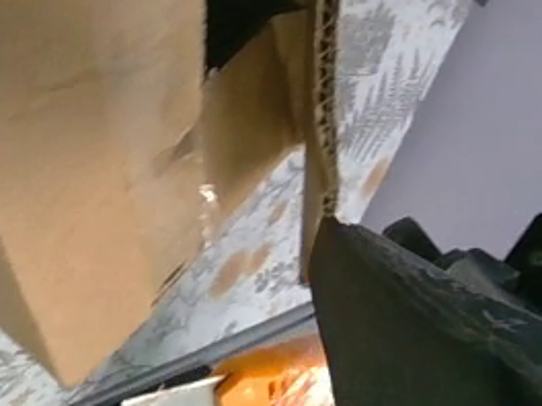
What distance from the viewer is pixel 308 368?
267mm

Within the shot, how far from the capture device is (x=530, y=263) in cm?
41.4

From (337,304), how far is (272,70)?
3.38 inches

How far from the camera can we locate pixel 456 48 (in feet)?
2.559

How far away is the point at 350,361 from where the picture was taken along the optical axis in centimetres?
13.3

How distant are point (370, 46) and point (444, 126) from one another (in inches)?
8.26

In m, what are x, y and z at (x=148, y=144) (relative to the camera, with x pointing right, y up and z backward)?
(-0.023, 0.011, -0.164)

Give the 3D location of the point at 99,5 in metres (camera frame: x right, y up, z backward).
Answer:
(-0.026, 0.029, -0.128)

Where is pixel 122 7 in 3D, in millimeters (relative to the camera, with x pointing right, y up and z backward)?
(-23, 30, -132)

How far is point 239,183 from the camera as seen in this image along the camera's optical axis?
8.47 inches

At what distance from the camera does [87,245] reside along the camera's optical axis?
6.58 inches

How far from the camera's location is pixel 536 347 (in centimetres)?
9.8

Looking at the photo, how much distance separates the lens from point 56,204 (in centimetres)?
15.1

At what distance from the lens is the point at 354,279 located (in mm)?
131
